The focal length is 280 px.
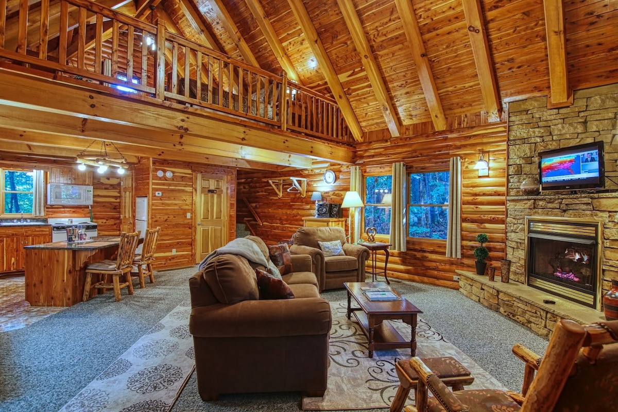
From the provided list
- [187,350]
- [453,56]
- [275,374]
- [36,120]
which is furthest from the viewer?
[453,56]

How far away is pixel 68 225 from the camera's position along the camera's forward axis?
18.8 ft

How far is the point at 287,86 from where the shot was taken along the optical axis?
4.99 metres

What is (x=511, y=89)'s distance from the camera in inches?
165

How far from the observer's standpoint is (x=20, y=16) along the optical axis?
103 inches

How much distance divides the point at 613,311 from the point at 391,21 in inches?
174

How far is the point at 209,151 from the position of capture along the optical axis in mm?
5207

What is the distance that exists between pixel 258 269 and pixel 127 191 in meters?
5.67

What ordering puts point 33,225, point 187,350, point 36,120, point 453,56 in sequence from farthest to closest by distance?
point 33,225, point 453,56, point 36,120, point 187,350

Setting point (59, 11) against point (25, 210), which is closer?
point (59, 11)

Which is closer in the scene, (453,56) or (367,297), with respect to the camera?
(367,297)

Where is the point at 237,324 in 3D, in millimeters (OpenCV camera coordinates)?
(-485, 802, 1903)

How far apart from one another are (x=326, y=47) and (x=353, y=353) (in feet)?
16.2

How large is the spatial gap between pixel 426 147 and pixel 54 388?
574 centimetres

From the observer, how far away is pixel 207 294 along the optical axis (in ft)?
6.61

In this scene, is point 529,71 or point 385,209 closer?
point 529,71

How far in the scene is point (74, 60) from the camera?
580cm

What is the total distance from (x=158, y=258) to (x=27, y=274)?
2.22 metres

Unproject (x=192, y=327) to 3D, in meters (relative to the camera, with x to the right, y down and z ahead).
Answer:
(-0.79, 0.83, 1.92)

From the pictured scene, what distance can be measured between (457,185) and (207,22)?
6525 millimetres

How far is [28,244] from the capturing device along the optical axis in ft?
18.0

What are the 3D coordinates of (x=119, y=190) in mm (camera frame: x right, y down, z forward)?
(-4653, -385, 6910)

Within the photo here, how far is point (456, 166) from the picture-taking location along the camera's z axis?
4.78 meters
